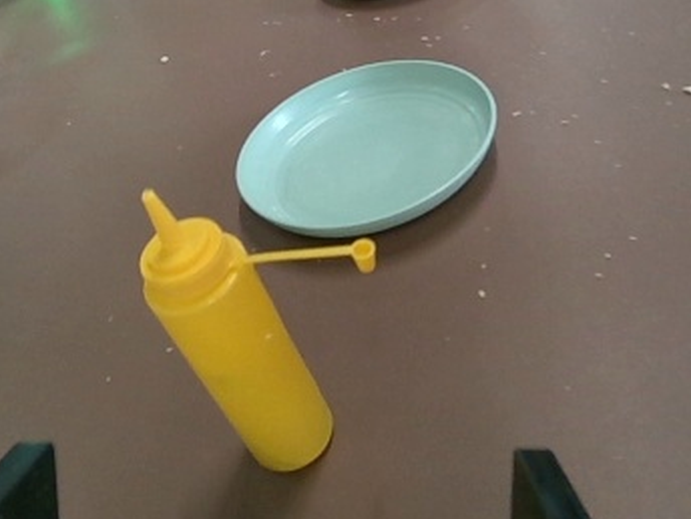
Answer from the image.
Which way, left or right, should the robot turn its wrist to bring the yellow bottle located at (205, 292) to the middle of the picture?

left

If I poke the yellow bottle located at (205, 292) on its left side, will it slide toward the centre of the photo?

yes

